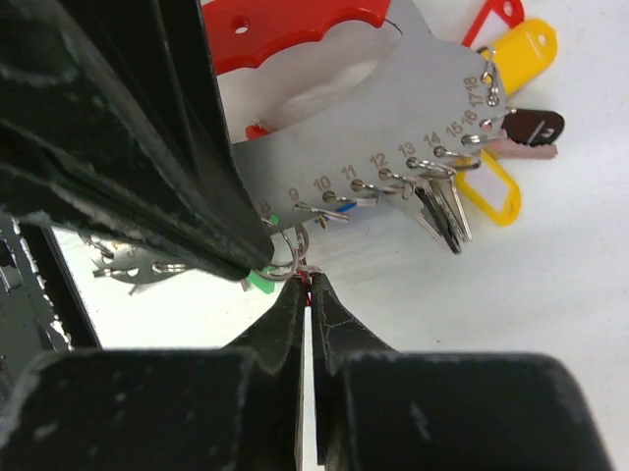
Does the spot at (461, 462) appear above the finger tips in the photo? no
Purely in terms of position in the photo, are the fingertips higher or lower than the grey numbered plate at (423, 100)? lower
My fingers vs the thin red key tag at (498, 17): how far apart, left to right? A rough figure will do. 82 mm to the right
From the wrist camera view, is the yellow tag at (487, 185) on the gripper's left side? no
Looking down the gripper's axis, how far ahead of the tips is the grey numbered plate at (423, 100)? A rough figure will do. 33 mm
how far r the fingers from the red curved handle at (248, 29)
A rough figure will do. 91 mm
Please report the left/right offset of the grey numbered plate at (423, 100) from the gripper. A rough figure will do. 38 mm to the right
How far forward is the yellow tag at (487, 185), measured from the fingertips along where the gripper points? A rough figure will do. 48 mm
